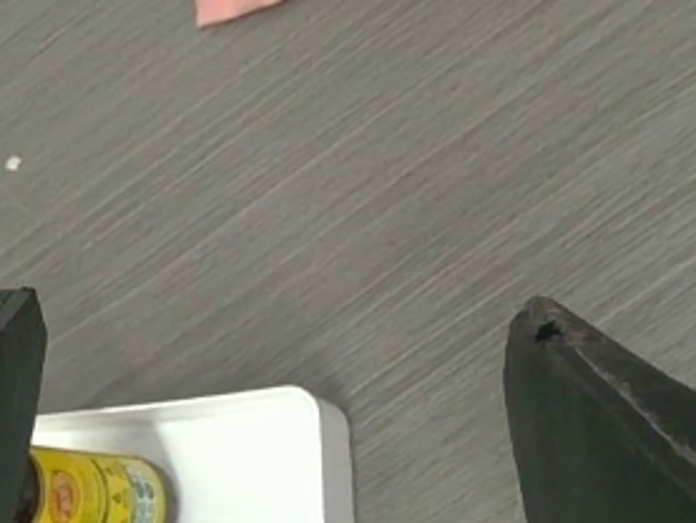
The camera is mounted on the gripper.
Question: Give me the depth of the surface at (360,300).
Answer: 45cm

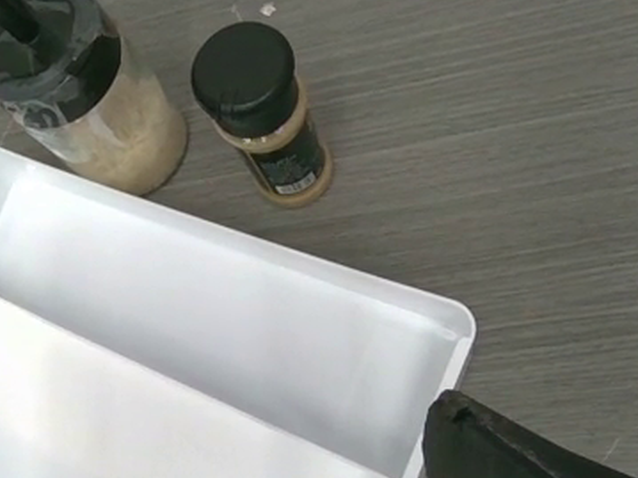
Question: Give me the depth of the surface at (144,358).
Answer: 38cm

